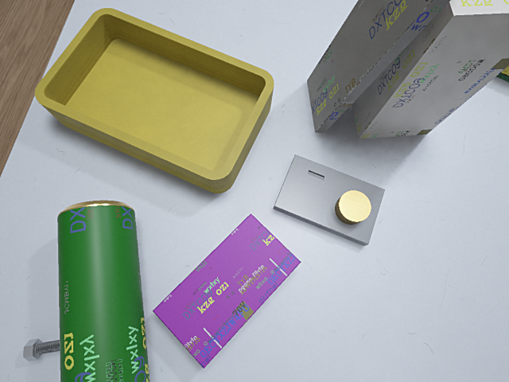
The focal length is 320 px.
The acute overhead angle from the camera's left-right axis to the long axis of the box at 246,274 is 46 deg.
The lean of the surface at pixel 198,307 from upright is 90 deg.
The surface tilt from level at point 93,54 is 90 deg.
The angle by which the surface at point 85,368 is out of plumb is 87 deg.
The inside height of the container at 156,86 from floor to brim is 3cm.
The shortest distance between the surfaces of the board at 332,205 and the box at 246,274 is 2cm.
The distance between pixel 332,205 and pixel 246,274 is 9cm.
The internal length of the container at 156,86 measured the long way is 16cm.
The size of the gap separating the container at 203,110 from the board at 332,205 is 4cm.
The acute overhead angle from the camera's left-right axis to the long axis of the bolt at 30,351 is 9 deg.
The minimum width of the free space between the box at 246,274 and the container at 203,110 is 3cm.
